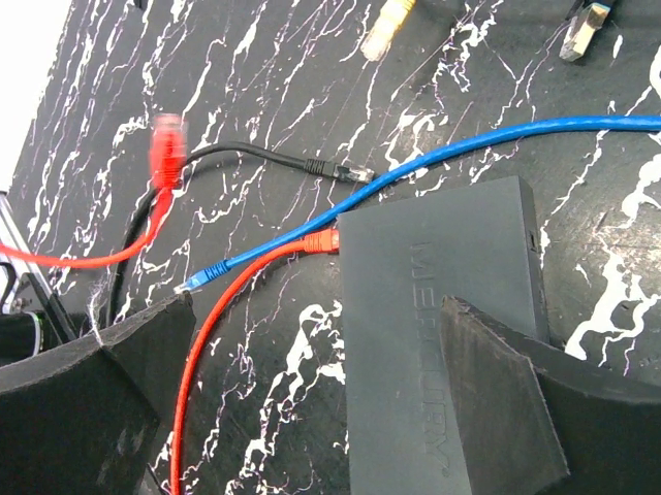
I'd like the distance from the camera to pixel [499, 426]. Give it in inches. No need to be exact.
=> 4
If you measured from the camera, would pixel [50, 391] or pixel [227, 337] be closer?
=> pixel [50, 391]
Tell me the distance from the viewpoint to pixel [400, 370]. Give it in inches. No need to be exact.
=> 9
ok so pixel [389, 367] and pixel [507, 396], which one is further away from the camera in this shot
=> pixel [389, 367]
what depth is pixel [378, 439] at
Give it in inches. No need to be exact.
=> 9
